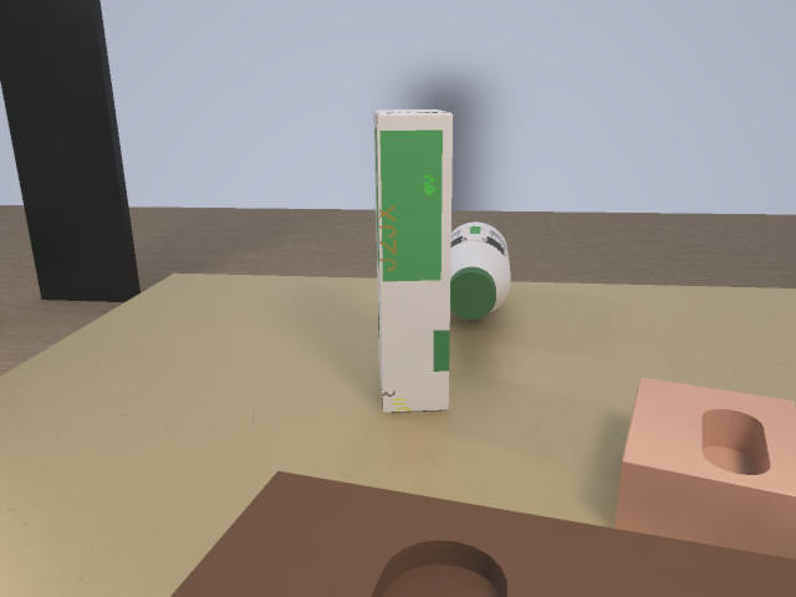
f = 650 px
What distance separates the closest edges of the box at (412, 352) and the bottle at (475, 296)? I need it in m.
About 0.049 metres.
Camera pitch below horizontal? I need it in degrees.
About 18 deg.
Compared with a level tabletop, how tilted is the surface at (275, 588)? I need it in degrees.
About 0 deg.
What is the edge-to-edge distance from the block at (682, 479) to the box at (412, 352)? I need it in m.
About 0.081 metres.
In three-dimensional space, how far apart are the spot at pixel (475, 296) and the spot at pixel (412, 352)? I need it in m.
About 0.108 metres.
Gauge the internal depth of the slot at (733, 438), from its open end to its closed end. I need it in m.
About 0.016 metres.
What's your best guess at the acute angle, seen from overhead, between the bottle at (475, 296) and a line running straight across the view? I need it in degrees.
About 82 deg.
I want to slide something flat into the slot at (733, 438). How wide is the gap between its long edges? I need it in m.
About 0.020 metres.
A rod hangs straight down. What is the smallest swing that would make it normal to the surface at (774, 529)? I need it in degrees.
About 90 deg.
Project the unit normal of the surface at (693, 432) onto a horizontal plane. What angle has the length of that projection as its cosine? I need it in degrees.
About 90 deg.
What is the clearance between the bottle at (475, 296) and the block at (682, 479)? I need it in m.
About 0.128 metres.
